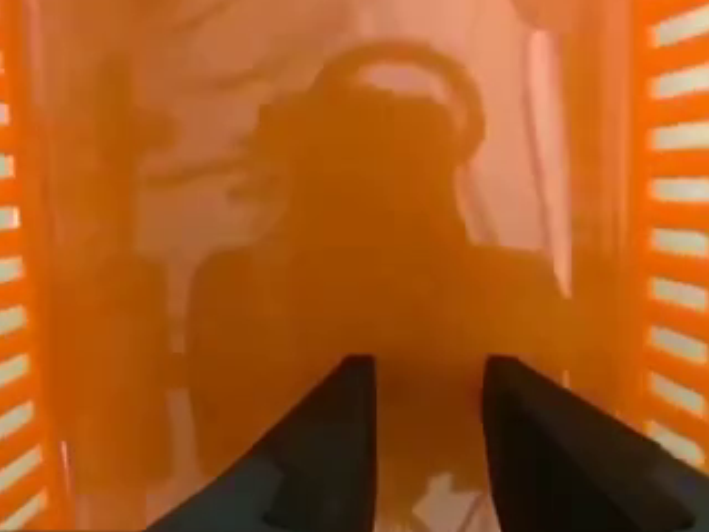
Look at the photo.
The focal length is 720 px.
lens-to-spot at (216,269) distance: 5.1 in
range to the spot at (519,100): 5.0 in
depth reading for the spot at (399,211): 5.1 in
the spot at (428,222) z distance from camera: 5.1 in
the spot at (45,127) → the spot at (519,100) length: 3.3 in
lens-to-spot at (537,160) distance: 5.1 in
depth reading for the spot at (45,127): 5.0 in
